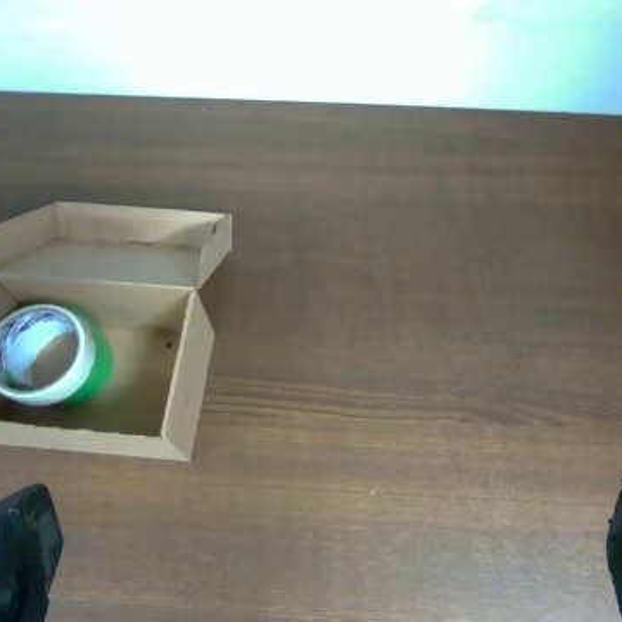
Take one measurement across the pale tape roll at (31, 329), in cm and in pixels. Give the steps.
Actual size: about 9.3 cm
Opposite edges: (45, 304), (45, 405)
Size in pixels = 405 - 304 = 101 px
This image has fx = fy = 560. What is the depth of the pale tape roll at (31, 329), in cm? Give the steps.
Depth = focal length * actual size / size in pixels = 560 * 9.3 / 101 = 51.6 cm
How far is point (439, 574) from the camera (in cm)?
49.3
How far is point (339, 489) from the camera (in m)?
0.523
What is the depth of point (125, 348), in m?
0.577
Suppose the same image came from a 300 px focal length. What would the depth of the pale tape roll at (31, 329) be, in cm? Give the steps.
Depth = focal length * actual size / size in pixels = 300 * 9.3 / 101 = 27.6 cm
